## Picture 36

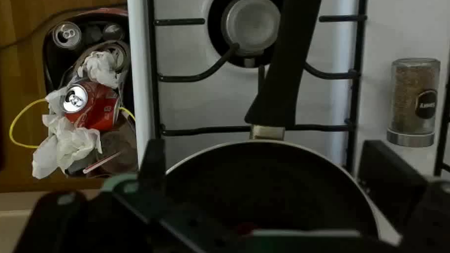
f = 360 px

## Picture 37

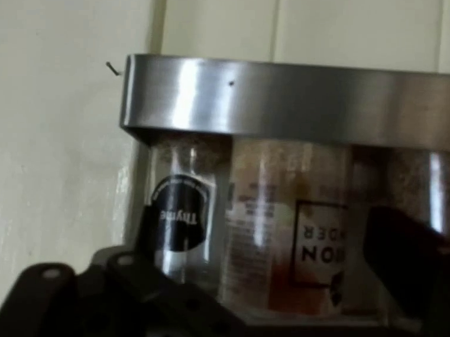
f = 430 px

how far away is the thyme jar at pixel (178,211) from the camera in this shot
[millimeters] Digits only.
177

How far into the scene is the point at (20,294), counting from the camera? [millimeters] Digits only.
97

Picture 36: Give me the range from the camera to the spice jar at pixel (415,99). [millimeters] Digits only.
386

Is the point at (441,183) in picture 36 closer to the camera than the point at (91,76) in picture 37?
yes

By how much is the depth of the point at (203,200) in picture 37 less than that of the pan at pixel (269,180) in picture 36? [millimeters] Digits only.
216

